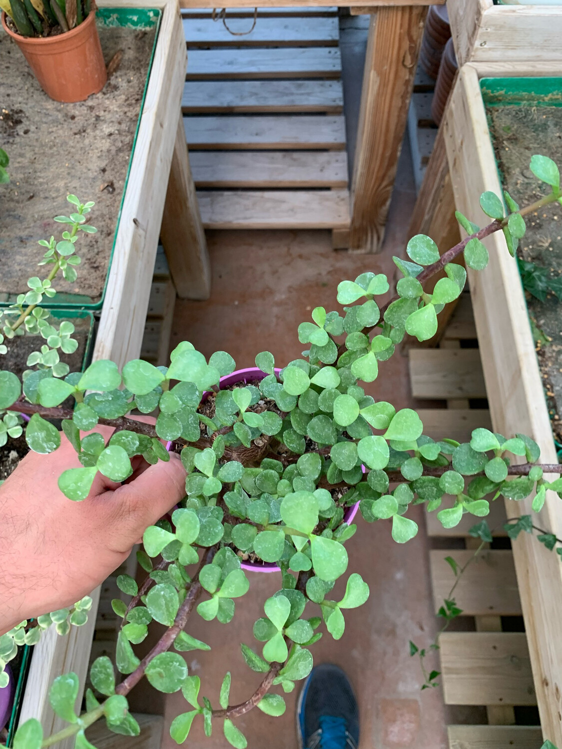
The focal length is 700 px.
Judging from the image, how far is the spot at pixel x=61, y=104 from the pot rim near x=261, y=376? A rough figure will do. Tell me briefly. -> About 10 in, straight-line.
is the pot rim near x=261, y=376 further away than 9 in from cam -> Yes
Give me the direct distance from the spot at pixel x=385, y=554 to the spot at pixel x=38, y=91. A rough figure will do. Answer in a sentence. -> It's about 20 in.
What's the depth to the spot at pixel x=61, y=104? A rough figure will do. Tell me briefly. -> Approximately 20 in.
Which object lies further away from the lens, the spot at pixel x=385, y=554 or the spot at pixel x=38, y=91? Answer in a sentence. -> My answer is the spot at pixel x=385, y=554.
